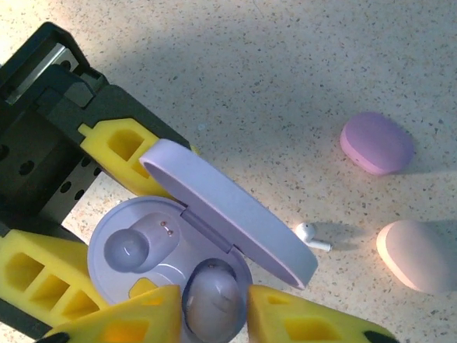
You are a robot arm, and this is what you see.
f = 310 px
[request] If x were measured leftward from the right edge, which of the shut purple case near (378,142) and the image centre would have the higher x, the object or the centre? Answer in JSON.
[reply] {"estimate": "the centre"}
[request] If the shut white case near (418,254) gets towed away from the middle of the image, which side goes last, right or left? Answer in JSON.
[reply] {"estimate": "left"}
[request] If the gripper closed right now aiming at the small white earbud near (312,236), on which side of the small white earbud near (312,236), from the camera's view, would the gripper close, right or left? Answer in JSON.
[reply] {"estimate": "left"}
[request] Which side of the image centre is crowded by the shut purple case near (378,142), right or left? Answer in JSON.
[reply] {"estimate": "right"}
